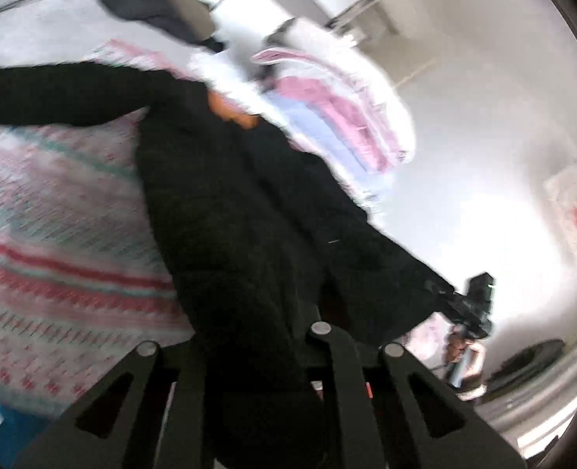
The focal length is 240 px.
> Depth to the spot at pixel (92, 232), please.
0.212 m
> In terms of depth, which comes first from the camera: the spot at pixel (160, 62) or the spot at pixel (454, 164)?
the spot at pixel (160, 62)
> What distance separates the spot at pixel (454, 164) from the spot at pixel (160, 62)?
2.140 m
